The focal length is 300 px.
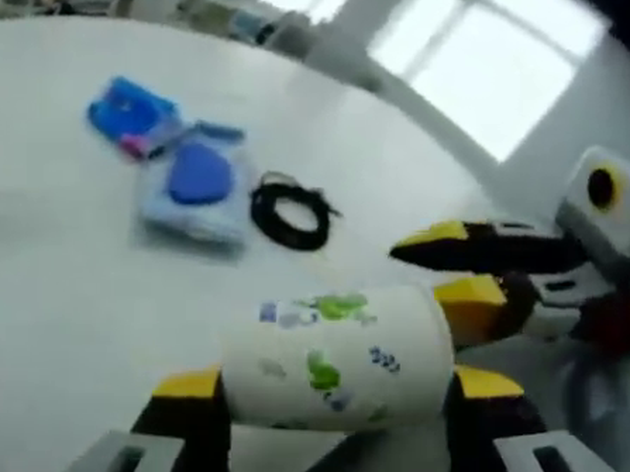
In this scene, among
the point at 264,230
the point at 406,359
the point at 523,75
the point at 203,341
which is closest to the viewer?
the point at 406,359

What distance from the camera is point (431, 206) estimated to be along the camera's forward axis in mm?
703

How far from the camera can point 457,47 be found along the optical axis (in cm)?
201.2

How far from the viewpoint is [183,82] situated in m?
0.49

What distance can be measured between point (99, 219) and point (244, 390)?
215mm

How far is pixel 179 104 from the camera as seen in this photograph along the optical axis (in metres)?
0.42

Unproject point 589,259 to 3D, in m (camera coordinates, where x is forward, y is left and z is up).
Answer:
(0.125, -0.167, -0.013)

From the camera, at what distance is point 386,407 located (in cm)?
9.6

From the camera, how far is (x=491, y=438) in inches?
2.10

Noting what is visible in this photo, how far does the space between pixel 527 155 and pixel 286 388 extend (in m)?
2.49

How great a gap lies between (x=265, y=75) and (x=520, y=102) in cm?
209.2

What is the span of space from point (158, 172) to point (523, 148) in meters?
2.44

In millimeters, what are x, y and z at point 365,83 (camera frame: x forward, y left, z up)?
(2636, -473, 1489)

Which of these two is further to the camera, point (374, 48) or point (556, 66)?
point (374, 48)

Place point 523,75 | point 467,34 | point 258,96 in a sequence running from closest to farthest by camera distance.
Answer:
point 258,96, point 523,75, point 467,34

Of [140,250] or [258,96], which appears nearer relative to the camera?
[140,250]

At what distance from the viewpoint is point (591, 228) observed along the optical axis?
0.12 meters

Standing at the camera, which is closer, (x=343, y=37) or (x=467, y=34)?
(x=343, y=37)

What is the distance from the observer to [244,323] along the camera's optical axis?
0.11 meters

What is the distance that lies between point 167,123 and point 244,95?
34.5 centimetres

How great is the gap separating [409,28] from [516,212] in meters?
1.93

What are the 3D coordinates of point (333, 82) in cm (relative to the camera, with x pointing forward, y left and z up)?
(131.7, -7.9, 74.3)

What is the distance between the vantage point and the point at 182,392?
8.6cm
